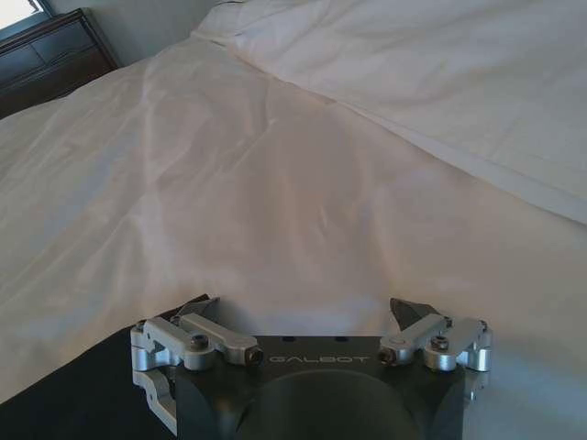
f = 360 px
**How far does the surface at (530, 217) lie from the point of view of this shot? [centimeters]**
19.9

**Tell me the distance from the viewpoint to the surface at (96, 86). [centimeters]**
109.7

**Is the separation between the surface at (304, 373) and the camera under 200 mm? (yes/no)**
yes

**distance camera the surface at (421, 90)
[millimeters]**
274

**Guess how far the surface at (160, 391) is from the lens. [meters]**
0.139

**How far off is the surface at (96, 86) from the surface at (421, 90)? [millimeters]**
1121

